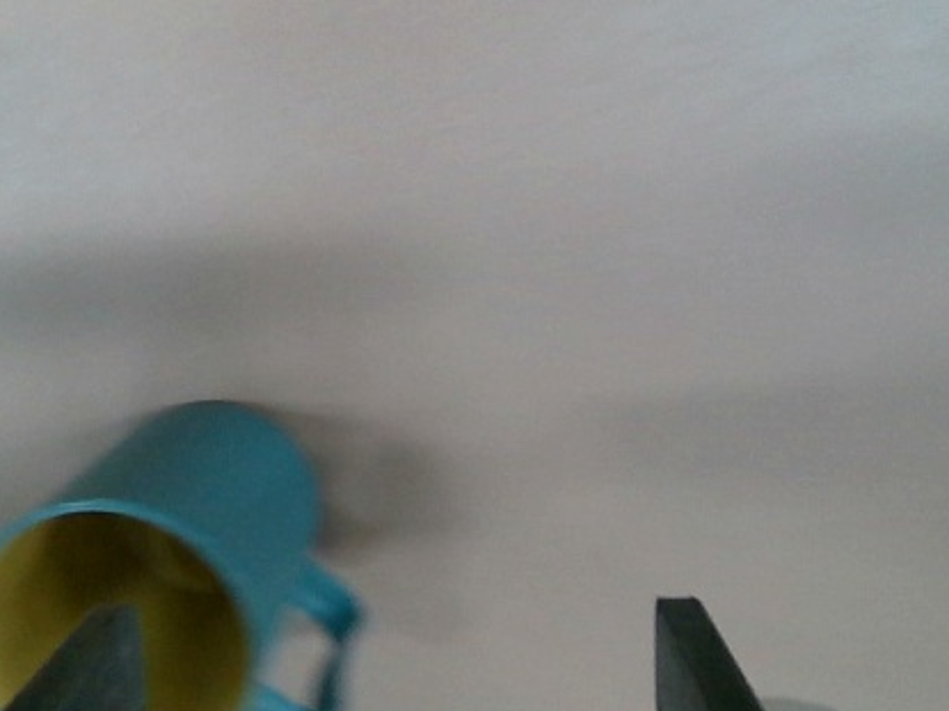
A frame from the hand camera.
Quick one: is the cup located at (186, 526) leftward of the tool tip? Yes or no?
yes
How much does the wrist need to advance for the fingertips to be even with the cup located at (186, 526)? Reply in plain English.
The forward offset of the cup located at (186, 526) from the gripper's fingertips along the gripper's axis is 5.8cm.
